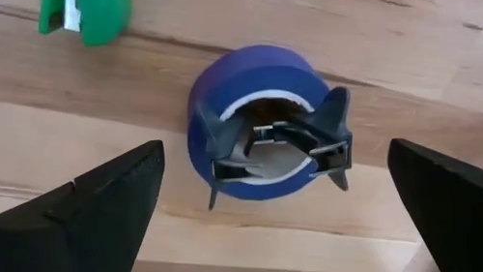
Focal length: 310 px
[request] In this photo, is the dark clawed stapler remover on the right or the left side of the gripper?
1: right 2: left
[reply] 1: right
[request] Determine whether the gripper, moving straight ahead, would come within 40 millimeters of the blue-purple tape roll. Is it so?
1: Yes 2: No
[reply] 1: Yes
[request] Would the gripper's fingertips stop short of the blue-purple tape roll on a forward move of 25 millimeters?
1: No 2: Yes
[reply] 1: No
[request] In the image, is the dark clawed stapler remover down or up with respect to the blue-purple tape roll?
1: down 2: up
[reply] 1: down
